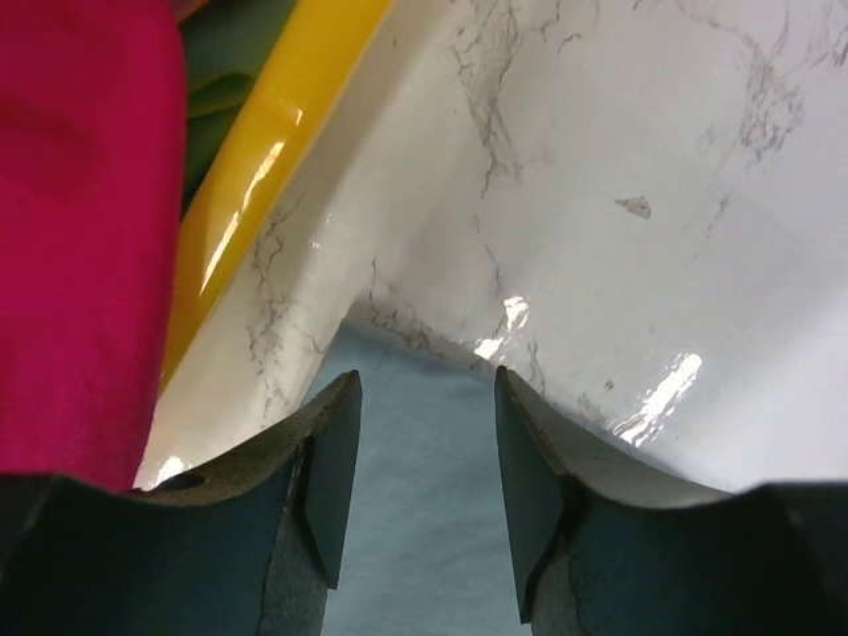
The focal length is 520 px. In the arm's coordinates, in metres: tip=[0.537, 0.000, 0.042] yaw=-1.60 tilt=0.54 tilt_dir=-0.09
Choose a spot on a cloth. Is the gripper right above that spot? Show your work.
Cloth: at (93, 82)
Going straight down, the gripper lands at: (423, 349)
Offset right in the image ≈ -0.048 m
Offset up in the image ≈ 0.076 m
Image right, in the arm's axes = (cos(yaw), sin(yaw)) = (cos(-1.60), sin(-1.60)) = (-0.029, -1.000)
Image up, in the arm's axes = (-sin(yaw), cos(yaw)) = (1.000, -0.029)
Move = offset right * image right + offset up * image up = -0.048 * (-0.029, -1.000) + 0.076 * (1.000, -0.029) = (0.077, 0.046) m
Goal = tip + move = (0.537, 0.000) + (0.077, 0.046) = (0.614, 0.046) m
Distance to move = sqrt(0.077^2 + 0.046^2) = 0.090 m
Lined up (within 0.02 m)? 0.090 >= 0.02, so no
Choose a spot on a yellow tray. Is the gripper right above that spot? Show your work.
Yellow tray: at (322, 43)
Going straight down, the gripper lands at: (423, 349)
Offset right in the image ≈ -0.016 m
Offset up in the image ≈ 0.082 m
Image right, in the arm's axes = (cos(yaw), sin(yaw)) = (cos(-1.60), sin(-1.60)) = (-0.029, -1.000)
Image up, in the arm's axes = (-sin(yaw), cos(yaw)) = (1.000, -0.029)
Move = offset right * image right + offset up * image up = -0.016 * (-0.029, -1.000) + 0.082 * (1.000, -0.029) = (0.082, 0.014) m
Goal = tip + move = (0.537, 0.000) + (0.082, 0.014) = (0.619, 0.014) m
Distance to move = sqrt(0.082^2 + 0.014^2) = 0.083 m
Lined up (within 0.02 m)? 0.083 >= 0.02, so no
